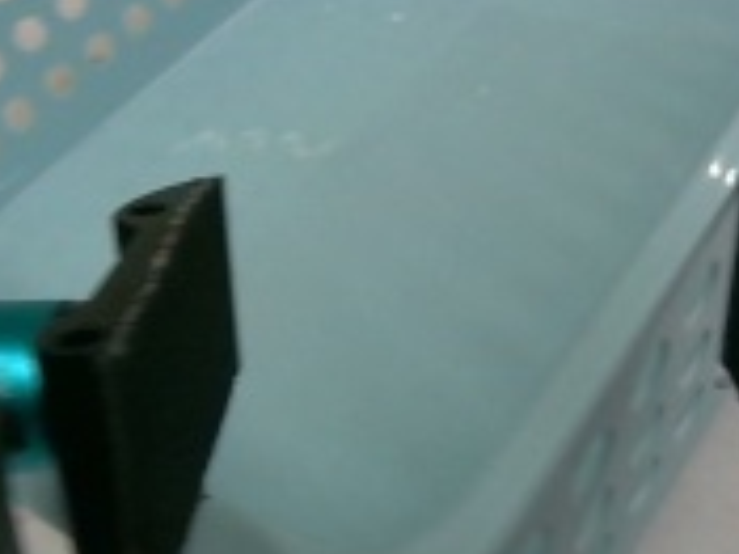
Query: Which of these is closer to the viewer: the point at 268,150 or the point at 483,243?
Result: The point at 483,243, by the look of it.
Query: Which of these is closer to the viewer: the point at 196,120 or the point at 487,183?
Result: The point at 487,183, by the look of it.
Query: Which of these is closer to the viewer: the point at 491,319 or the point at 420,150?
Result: The point at 491,319, by the look of it.
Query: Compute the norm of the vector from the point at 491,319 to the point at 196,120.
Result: I get 0.119 metres.
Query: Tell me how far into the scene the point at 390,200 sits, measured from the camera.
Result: Roughly 0.230 metres.
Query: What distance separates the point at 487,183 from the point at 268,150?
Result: roughly 0.064 metres
